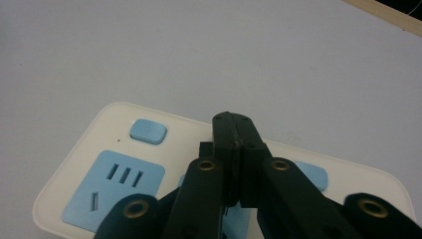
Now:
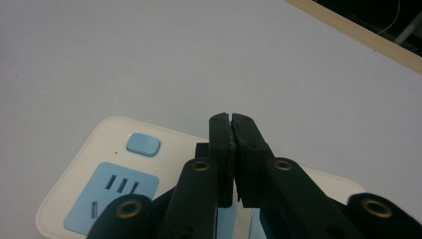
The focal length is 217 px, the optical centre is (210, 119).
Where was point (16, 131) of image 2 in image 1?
[19, 119]
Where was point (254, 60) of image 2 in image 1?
[268, 43]
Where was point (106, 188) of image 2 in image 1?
[108, 178]
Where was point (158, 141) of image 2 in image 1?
[164, 128]
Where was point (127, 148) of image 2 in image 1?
[131, 136]
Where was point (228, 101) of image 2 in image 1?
[240, 86]
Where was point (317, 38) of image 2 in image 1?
[338, 18]
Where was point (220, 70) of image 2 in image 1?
[231, 54]
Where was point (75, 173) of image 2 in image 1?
[74, 162]
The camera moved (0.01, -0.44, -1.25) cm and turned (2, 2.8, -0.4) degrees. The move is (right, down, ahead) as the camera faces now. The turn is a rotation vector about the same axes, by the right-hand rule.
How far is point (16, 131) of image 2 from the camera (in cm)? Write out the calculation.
Match in image 1: (19, 119)
Lens distortion: small
Corrected for the turn = (19, 119) rotated by (-2, -2.8, 0.4) degrees = (-1, 125)
Disparity in x = -1 - 16 = -17 px
Pixels from centre = -1 - 210 = -211 px
Depth = (focal length · move right - pixels from centre · move ahead) / disparity = (217 · 0.01 - (-211) · (-1.25)) / (-17) = (2.17 - 263.75) / (-17) = -261.58 / (-17) = 15.4 cm
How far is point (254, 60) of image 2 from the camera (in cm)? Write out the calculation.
Match in image 1: (268, 43)
Lens distortion: small
Corrected for the turn = (268, 43) rotated by (-2, -2.8, 0.4) degrees = (257, 53)
Disparity in y = 53 - 60 = -7 px, too small to triangulate
Depth ≈ 23.2 cm
